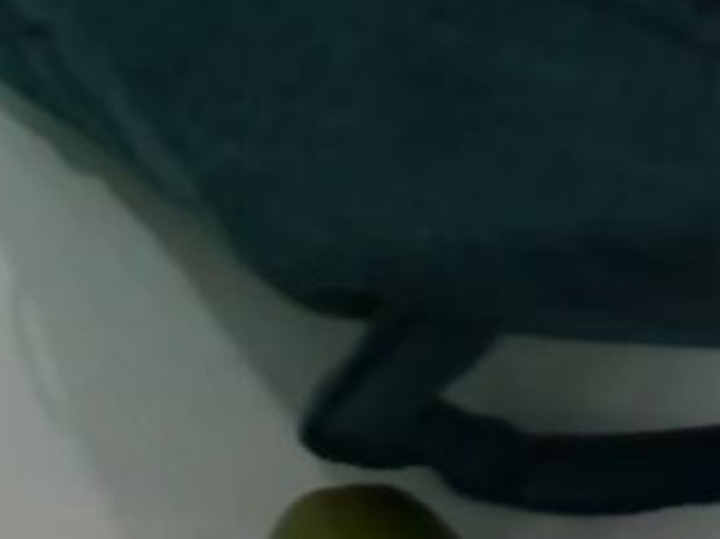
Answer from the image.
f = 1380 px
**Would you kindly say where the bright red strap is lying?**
The strap is dark, not red; it's at the lower right

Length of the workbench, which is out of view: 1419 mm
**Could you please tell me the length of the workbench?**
1419 mm

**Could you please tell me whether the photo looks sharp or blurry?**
Rather blurry and dim

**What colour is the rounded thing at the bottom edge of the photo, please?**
Dark olive yellow

**From the camera, how far is the loose bag handle at (611, 457), in cm?**
26.7 centimetres.

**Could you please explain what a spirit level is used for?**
A spirit level is used to check whether a surface is perfectly horizontal or vertical.

